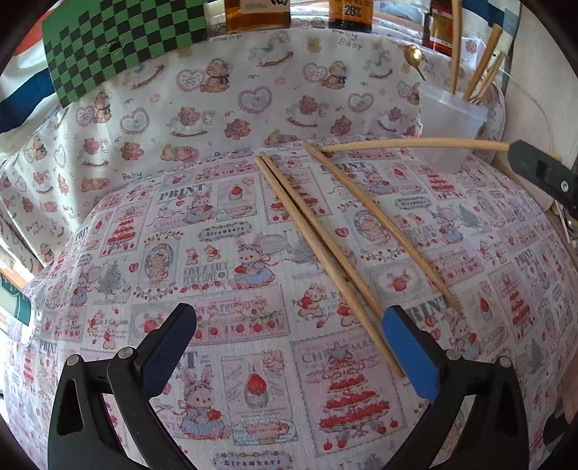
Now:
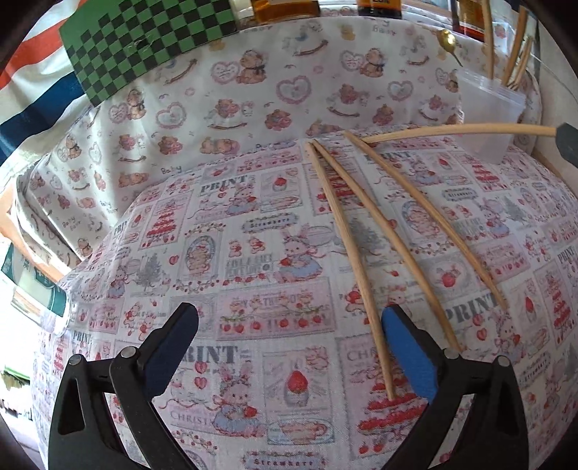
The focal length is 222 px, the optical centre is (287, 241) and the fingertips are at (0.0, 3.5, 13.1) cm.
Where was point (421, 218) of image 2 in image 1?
[372, 226]
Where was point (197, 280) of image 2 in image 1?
[156, 287]
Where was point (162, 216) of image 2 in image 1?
[122, 223]
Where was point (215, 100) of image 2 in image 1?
[178, 107]
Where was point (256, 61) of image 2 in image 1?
[221, 70]
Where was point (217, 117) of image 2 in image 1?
[179, 124]
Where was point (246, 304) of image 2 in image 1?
[203, 310]
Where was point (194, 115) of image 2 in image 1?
[156, 122]
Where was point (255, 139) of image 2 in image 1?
[214, 147]
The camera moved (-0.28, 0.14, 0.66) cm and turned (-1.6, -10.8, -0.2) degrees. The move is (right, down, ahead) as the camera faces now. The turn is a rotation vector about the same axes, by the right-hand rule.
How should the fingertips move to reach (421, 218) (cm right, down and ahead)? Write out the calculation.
Match in image 1: (372, 226)
Lens distortion: too large to triangulate
Depth ≈ 14.9 cm
Right of the camera ≈ 10.3 cm
Down from the camera ≈ -1.8 cm
Offset = (right, down, depth) - fingertips = (10.3, -1.8, 14.9) - (0.0, 3.5, 13.1) = (10.3, -5.3, 1.8) cm
Would the fingertips close on that exact spot? no
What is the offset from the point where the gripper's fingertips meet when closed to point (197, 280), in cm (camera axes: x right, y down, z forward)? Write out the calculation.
Match in image 1: (156, 287)
Lens distortion: too large to triangulate
Depth ≈ 15.5 cm
Right of the camera ≈ -6.7 cm
Down from the camera ≈ 2.9 cm
Offset = (right, down, depth) - fingertips = (-6.7, 2.9, 15.5) - (0.0, 3.5, 13.1) = (-6.7, -0.6, 2.4) cm
Would the fingertips close on that exact spot? no
